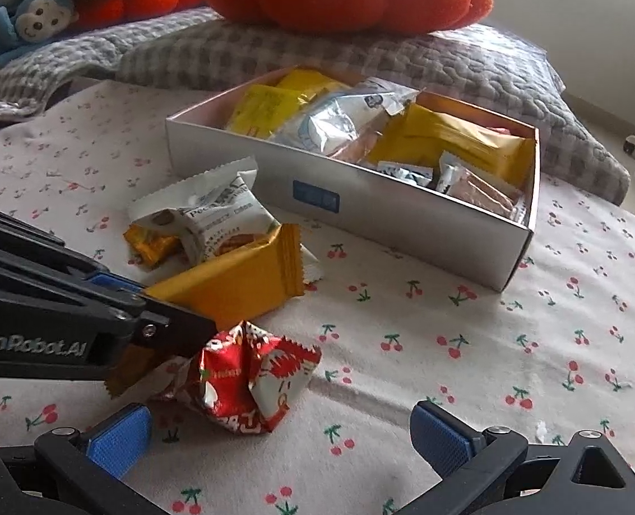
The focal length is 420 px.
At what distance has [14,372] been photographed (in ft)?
0.238

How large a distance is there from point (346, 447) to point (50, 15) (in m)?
0.809

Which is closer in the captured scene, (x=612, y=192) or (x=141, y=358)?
(x=141, y=358)

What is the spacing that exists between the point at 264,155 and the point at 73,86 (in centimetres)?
42.4

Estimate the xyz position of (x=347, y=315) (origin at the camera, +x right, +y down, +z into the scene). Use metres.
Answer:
(0.015, 0.029, 0.209)

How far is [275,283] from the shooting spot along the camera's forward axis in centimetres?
19.1

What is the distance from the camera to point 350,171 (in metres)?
0.236

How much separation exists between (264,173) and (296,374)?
153 millimetres

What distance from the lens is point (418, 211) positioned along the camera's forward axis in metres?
0.229

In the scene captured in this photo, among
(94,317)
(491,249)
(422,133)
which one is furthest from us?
(422,133)

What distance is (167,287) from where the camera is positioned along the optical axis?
0.526 feet

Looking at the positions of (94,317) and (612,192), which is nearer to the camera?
(94,317)

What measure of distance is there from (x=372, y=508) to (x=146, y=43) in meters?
0.588

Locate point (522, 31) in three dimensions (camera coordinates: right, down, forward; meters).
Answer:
(1.064, -1.186, 1.737)

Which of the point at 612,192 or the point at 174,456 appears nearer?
the point at 174,456

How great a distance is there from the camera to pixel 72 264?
0.461 ft

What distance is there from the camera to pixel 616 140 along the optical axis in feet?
5.311

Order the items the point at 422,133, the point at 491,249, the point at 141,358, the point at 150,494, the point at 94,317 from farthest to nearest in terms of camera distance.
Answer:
the point at 422,133, the point at 491,249, the point at 141,358, the point at 150,494, the point at 94,317

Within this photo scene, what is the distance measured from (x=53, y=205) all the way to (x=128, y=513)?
30.4 centimetres

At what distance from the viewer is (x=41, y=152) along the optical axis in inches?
14.32

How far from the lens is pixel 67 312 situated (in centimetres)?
8.2

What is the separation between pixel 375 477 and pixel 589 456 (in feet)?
0.297

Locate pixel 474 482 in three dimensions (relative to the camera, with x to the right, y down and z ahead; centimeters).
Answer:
(3.1, 4.1, 6.7)
